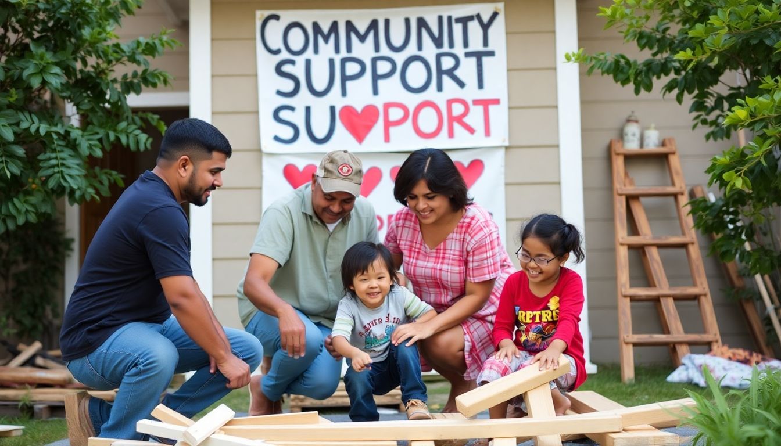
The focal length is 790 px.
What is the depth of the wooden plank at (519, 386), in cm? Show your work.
Opposite edges: (456, 405), (570, 370)
Physical size ≈ 39.2 cm
Apparent size = sqrt((570 - 456)^2 + (405 - 370)^2) = 119 px
Depth = focal length * physical size / apparent size = 790 * 39.2 / 119 = 260.2 cm
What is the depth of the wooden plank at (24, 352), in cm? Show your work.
Opposite edges: (9, 367), (41, 342)
Physical size ≈ 24.3 cm
Apparent size = sqrt((41 - 9)^2 + (367 - 342)^2) = 41 px
Depth = focal length * physical size / apparent size = 790 * 24.3 / 41 = 468.2 cm
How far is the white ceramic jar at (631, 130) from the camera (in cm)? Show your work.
Opposite edges: (631, 112), (631, 149)
Physical size ≈ 26.1 cm
Apparent size = 149 - 112 = 37 px
Depth = focal length * physical size / apparent size = 790 * 26.1 / 37 = 557.3 cm
